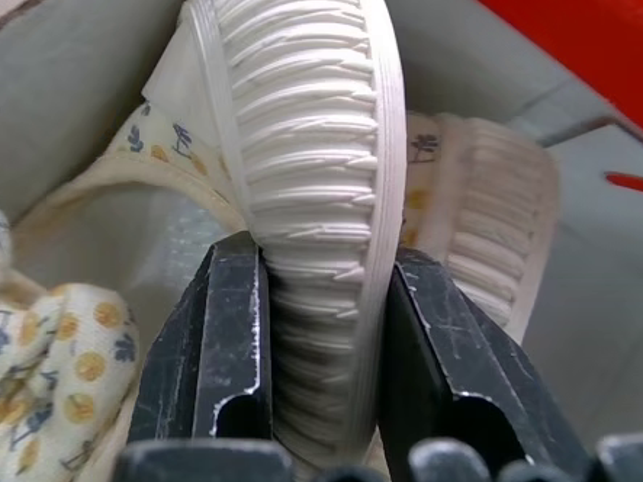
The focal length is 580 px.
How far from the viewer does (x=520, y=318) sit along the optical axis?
0.330 ft

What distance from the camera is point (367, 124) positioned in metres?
0.07

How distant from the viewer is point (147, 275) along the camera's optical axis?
11.3 cm

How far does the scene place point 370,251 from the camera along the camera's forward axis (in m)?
0.07

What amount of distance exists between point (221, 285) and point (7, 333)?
3.6 centimetres

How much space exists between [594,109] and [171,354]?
0.291 ft

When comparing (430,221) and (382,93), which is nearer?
(382,93)

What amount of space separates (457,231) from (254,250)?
0.140 ft

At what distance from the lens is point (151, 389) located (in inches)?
2.42

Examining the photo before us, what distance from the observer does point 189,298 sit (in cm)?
7.3

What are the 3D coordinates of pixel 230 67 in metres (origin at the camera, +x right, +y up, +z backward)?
(-0.013, 0.025, -0.082)

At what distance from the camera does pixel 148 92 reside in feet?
0.34

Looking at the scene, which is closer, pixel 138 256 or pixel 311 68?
pixel 311 68

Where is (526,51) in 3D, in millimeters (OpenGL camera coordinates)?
(37, 35, -107)

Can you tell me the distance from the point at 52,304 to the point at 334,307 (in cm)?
4.2

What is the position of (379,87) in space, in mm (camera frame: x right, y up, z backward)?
(8, 20, -76)

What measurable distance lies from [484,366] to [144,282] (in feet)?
0.23

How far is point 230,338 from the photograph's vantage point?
6.4cm

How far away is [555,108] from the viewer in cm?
11.4

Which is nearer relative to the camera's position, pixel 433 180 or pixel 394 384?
pixel 394 384
